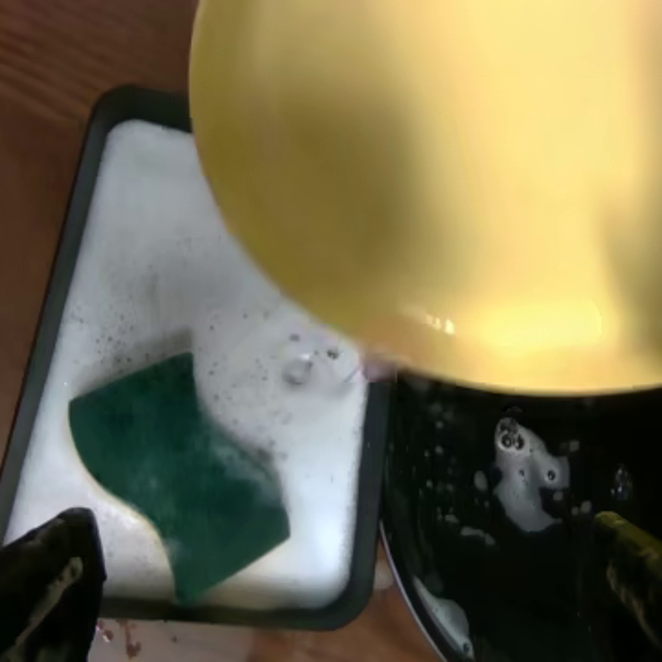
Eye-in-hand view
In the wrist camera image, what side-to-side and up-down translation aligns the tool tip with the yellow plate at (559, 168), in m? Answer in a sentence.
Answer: The in-plane displacement between the gripper axis and the yellow plate amounts to 0.063 metres right and 0.039 metres up.
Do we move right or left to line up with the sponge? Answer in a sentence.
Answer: With the gripper as reference, the sponge sits to the left.
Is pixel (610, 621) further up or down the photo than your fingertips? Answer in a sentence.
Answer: In the photo, pixel (610, 621) appears further down.
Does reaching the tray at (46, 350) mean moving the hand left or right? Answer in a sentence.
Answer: The lateral correction needed for the tray is to the left.
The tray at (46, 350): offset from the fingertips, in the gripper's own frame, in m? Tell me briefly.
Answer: Go 0.152 metres left, 0.072 metres down and 0.201 metres forward.
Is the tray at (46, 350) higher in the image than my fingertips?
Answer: Yes.
